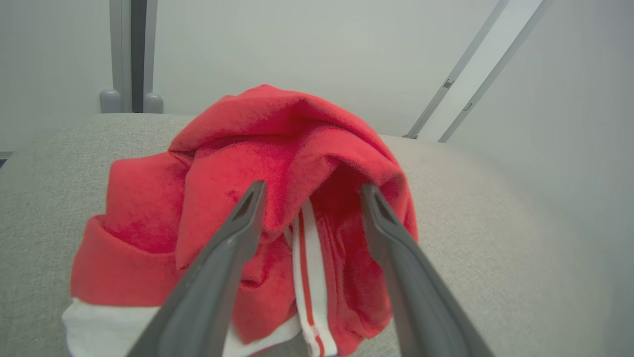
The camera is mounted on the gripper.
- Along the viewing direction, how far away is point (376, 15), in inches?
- Roughly 26.5 in.
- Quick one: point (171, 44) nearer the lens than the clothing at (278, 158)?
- No.
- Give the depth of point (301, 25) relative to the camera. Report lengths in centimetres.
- Roughly 59.8 cm.
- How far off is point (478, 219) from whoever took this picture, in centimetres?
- Roughly 36.6 cm.
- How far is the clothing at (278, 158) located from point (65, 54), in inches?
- Roughly 22.7 in.
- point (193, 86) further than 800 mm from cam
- No.
